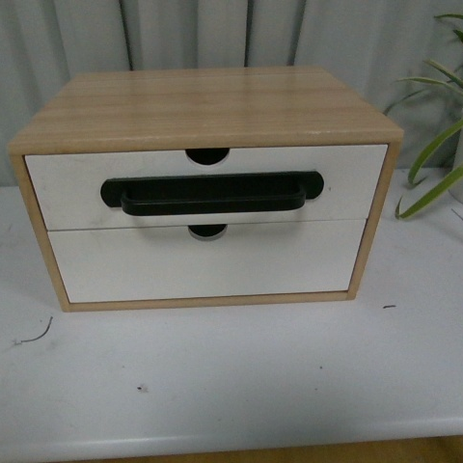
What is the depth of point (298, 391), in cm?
38.0
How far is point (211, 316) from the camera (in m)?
0.43
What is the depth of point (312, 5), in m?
0.53
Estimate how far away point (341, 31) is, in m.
0.56
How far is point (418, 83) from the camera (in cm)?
59.9
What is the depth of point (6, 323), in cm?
46.2
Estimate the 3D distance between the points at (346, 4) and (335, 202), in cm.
37.4
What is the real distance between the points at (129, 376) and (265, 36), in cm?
48.0
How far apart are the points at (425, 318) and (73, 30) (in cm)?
60.4
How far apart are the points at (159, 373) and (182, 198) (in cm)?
19.3
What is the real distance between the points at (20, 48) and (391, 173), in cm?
52.8
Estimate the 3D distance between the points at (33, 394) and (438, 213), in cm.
59.1
